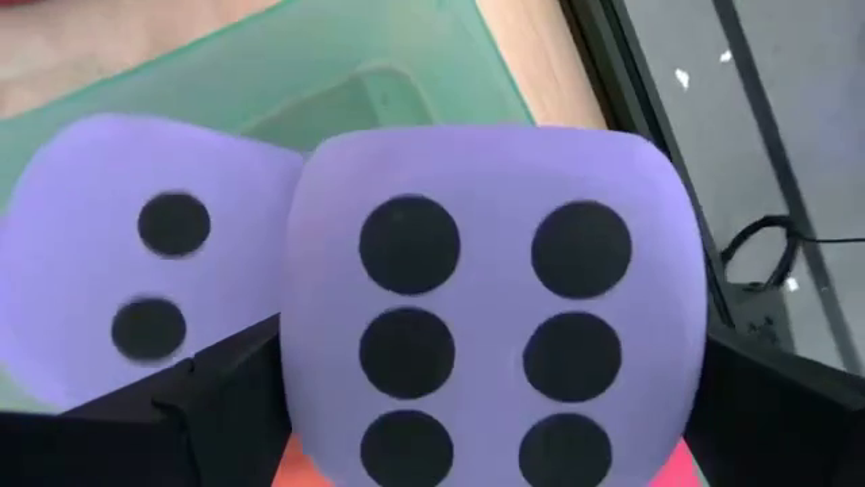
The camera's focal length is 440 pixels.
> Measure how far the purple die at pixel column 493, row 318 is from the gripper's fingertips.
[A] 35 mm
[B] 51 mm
A
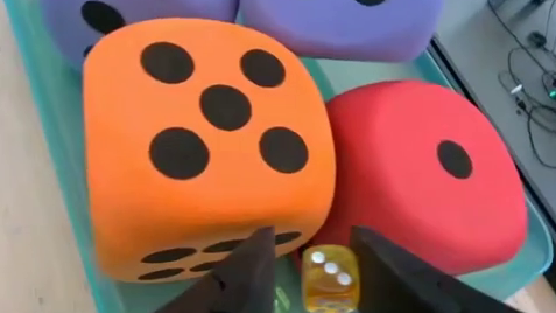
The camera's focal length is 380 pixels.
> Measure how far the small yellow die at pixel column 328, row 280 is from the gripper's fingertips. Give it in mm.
13 mm
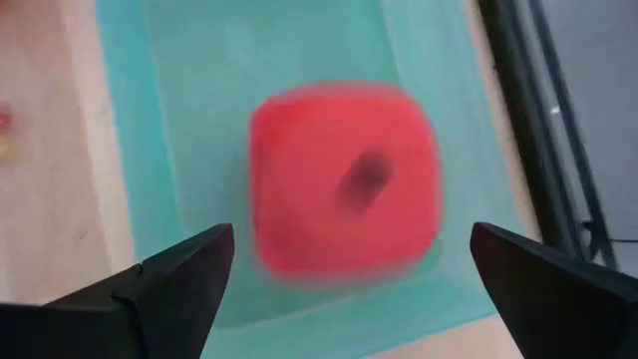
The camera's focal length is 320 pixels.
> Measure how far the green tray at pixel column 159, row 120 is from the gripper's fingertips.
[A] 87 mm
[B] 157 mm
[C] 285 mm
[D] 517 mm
B
